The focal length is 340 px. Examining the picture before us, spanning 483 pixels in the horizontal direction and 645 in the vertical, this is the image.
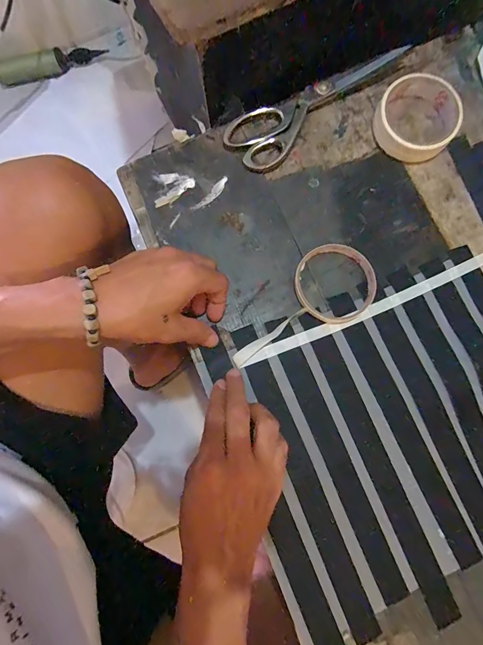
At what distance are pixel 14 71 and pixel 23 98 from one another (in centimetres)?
5.9

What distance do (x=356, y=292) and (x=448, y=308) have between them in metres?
0.101

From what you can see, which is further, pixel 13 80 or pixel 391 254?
pixel 13 80

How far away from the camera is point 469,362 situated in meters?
0.349

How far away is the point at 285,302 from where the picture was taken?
0.358m

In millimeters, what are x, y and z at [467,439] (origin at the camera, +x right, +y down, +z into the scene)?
(228, 118, 341)

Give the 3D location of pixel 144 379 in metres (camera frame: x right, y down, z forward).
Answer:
(-0.191, 0.113, 0.662)

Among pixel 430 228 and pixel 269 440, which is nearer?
pixel 269 440

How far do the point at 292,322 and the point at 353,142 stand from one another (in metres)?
0.226

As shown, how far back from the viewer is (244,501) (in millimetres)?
267

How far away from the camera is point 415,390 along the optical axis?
0.365 meters

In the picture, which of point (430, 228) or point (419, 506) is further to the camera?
point (430, 228)

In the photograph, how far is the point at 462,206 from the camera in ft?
1.249

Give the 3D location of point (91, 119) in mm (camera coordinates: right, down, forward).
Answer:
(-370, -500, 834)

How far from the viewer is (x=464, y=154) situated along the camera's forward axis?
38.8cm

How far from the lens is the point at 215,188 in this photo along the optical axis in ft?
1.241

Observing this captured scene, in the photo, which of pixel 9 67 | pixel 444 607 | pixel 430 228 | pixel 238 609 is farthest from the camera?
pixel 9 67

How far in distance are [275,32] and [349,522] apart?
0.574 meters

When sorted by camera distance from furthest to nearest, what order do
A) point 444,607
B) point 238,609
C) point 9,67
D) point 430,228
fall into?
point 9,67 > point 430,228 > point 444,607 > point 238,609

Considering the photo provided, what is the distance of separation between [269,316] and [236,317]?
0.035m

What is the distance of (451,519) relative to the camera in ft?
1.062

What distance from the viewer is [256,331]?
35.2 centimetres

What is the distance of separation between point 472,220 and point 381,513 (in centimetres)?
32.6
